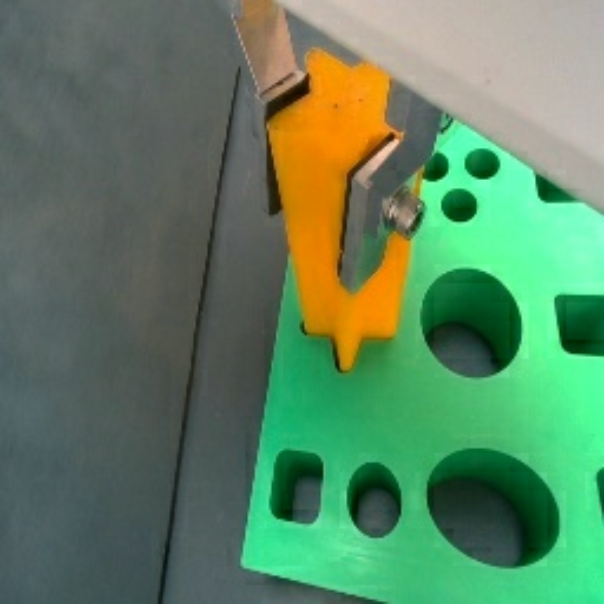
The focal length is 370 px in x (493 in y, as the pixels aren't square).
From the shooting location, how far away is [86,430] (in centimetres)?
23.1

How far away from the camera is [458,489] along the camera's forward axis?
0.202m

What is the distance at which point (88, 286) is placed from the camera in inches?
10.13

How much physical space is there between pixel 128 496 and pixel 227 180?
233 millimetres

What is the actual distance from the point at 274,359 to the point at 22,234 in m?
0.180

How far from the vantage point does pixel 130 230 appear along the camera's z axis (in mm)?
289

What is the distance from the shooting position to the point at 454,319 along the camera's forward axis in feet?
0.800

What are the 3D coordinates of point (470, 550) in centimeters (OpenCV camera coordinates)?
(9.2, 9.7, 19.1)

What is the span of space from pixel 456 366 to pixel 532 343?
0.055 metres

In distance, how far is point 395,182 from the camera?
113 millimetres

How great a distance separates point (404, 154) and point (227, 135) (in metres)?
0.324

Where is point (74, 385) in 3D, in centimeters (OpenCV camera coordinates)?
(-14.1, 3.9, 23.4)

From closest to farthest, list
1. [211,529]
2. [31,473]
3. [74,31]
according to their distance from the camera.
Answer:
[31,473], [211,529], [74,31]

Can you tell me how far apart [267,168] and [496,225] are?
0.495 ft

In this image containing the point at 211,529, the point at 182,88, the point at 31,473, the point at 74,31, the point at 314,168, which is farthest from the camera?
the point at 182,88

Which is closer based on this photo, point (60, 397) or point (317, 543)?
point (317, 543)

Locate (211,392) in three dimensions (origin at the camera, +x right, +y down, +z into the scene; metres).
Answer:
(-0.064, 0.050, 0.281)

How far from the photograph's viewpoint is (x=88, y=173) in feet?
0.924

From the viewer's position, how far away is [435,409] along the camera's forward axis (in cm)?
18.5

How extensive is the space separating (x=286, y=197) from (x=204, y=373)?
0.182 metres

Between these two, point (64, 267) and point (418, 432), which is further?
point (64, 267)

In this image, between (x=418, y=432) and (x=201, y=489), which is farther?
(x=201, y=489)

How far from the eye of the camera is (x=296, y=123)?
0.122 m
